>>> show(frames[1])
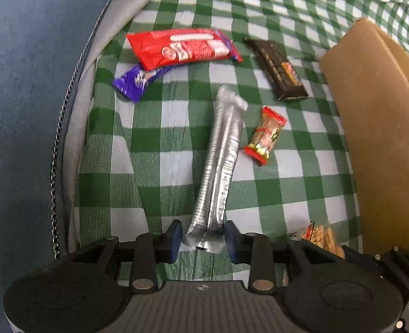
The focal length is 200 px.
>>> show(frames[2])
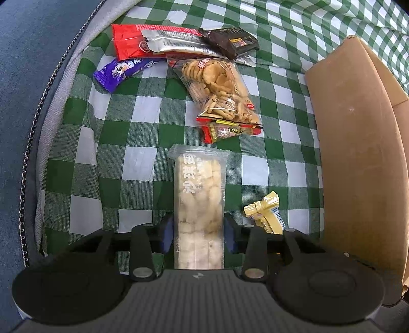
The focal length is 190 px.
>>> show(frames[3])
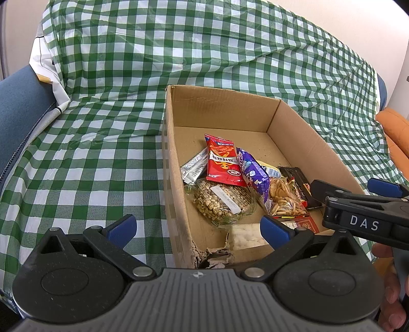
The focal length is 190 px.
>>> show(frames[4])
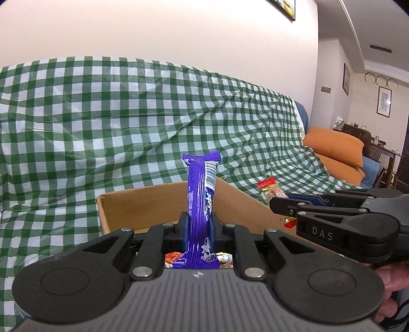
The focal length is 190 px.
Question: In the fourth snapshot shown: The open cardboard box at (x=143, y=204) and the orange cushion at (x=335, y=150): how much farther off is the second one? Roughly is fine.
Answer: Approximately 65 cm.

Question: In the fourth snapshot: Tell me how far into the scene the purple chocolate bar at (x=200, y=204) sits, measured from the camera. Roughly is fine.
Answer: Somewhere near 15 cm.

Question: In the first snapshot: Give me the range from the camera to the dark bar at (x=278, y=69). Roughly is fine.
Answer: Close to 23 cm.

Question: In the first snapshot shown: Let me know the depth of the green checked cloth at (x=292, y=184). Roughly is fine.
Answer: 20 cm from the camera.

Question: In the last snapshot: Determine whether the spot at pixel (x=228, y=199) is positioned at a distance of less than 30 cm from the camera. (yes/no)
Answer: No

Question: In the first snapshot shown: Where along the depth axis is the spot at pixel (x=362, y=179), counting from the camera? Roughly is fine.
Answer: Around 21 cm.

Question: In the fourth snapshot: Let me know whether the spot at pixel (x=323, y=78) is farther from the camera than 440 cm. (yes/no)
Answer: No

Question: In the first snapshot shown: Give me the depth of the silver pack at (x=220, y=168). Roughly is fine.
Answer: Approximately 16 cm.

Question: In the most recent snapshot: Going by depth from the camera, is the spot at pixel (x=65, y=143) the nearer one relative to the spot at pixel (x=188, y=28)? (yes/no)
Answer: Yes

